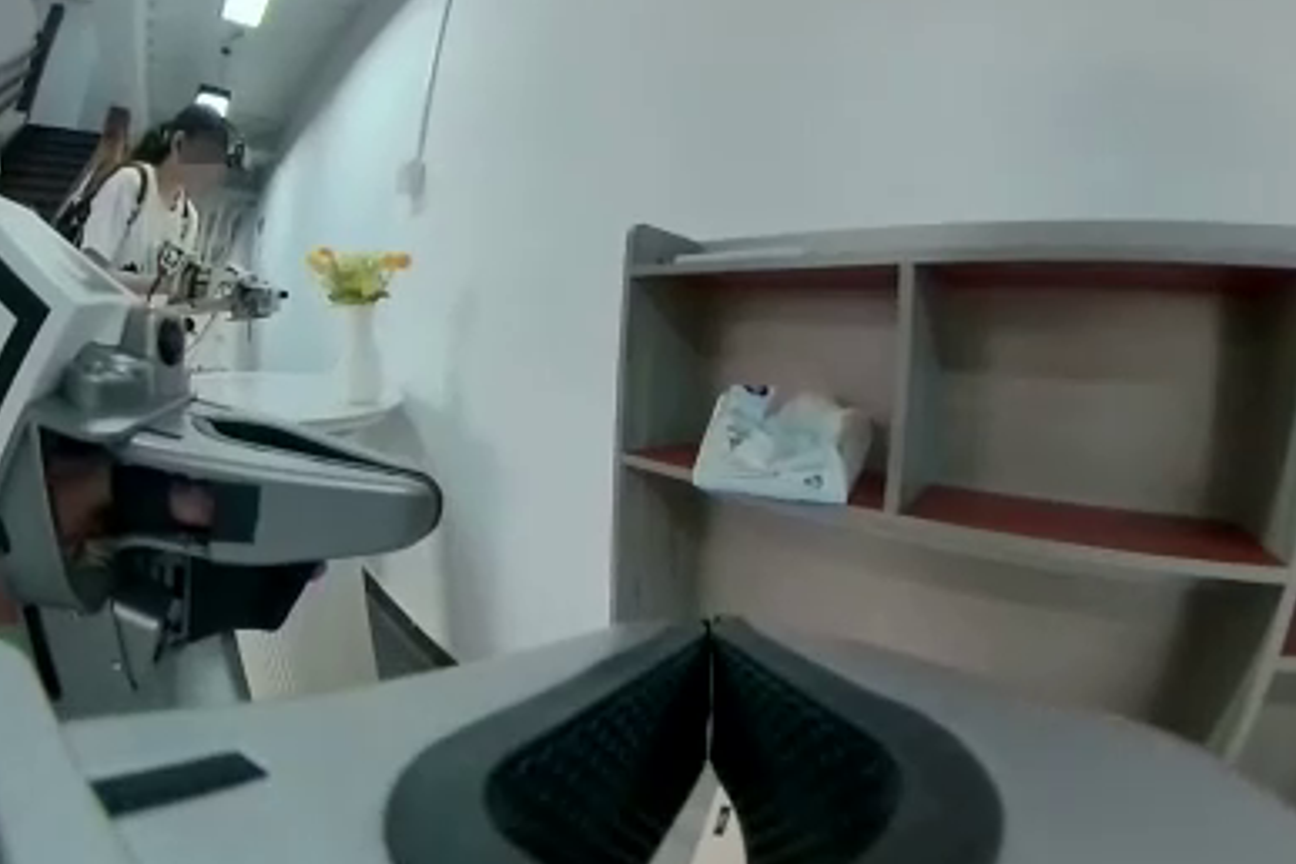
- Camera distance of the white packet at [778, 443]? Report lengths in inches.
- Around 17.9in
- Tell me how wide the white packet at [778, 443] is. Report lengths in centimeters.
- Around 14.3cm
